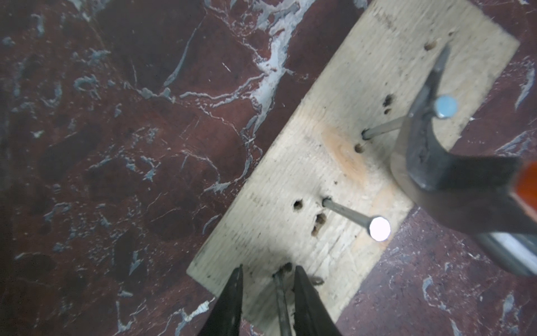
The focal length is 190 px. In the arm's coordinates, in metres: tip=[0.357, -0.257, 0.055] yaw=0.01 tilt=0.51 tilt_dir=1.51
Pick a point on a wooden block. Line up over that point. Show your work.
Wooden block: pixel (312, 166)
Going straight down, the gripper lands at: (267, 270)
Error right in the picture ≈ 0.024 m
Error up in the picture ≈ 0.051 m
Picture right, in the arm's axes = (cos(yaw), sin(yaw)) = (cos(0.01), sin(0.01)) = (1.000, 0.010)
Picture up, in the arm's axes = (-sin(yaw), cos(yaw)) = (-0.010, 1.000)
Move = error right · picture right + error up · picture up = 0.024 · (1.000, 0.010) + 0.051 · (-0.010, 1.000) = (0.023, 0.051) m
Goal = tip + move = (0.357, -0.257) + (0.023, 0.051) = (0.380, -0.206) m
Distance to move = √(0.023² + 0.051²) = 0.056 m
Lined up before moving (within 0.02 m)? 0.056 ≥ 0.02, so no
